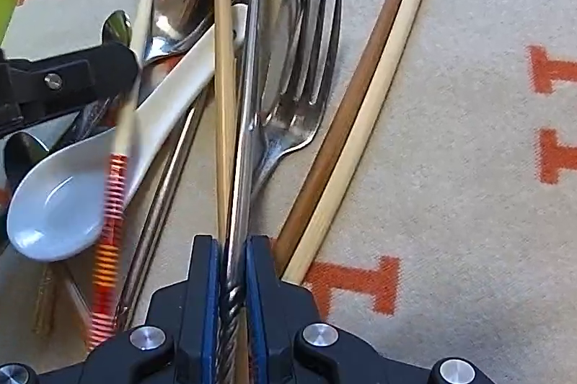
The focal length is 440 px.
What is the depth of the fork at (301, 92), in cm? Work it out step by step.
True size ≈ 1.6 cm
Edges: (283, 86), (328, 101)
Apparent size = √((328 − 283)² + (101 − 86)²) = 47 px
Depth = focal length × true size ÷ apparent size = 440 × 1.6 ÷ 47 = 15.0 cm
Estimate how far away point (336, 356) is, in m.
0.073
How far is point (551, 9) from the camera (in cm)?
11.6
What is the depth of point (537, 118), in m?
0.112
